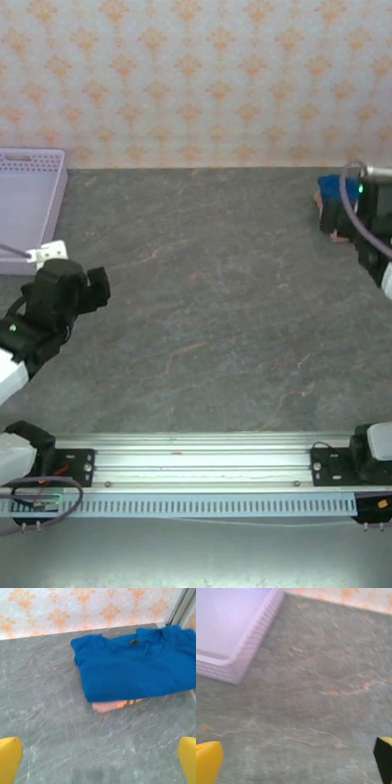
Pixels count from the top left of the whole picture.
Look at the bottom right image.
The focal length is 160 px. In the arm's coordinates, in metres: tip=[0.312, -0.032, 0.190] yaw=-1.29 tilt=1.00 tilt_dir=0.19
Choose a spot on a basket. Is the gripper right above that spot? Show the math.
Basket: pixel (248, 649)
Where the gripper would land: (283, 768)
Error right in the image ~ -0.076 m
Error up in the image ~ 0.199 m
Image right, in the arm's axes = (cos(yaw), sin(yaw)) = (cos(-1.29), sin(-1.29)) = (0.277, -0.961)
Image up, in the arm's axes = (-sin(yaw), cos(yaw)) = (0.961, 0.277)
Move = error right * image right + error up * image up = -0.076 * (0.277, -0.961) + 0.199 * (0.961, 0.277) = (0.170, 0.128) m
Target = tip + move = (0.312, -0.032) + (0.170, 0.128) = (0.482, 0.096) m
Distance to move = sqrt(0.170**2 + 0.128**2) = 0.213 m
Lined up (within 0.02 m)? 0.213 >= 0.02, so no
